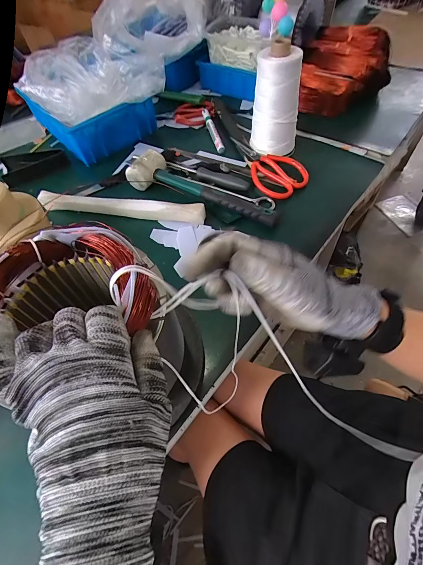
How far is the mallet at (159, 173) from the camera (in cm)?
49.3
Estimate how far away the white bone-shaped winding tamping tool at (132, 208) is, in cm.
49.4
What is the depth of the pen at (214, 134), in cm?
61.1
